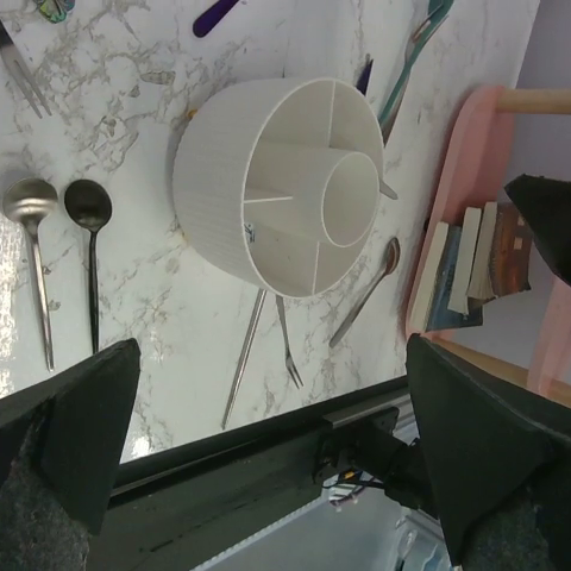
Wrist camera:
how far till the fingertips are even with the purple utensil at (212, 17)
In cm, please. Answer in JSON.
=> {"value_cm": 27.3}
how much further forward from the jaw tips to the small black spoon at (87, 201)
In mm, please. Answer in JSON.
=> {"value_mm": 148}
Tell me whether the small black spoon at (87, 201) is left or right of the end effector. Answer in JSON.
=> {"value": "left"}
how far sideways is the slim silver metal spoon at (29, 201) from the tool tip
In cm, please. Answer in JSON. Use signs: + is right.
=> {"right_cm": -13.8}
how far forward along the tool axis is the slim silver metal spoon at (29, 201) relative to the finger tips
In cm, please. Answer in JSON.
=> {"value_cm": 12.4}
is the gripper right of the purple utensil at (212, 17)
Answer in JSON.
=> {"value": true}
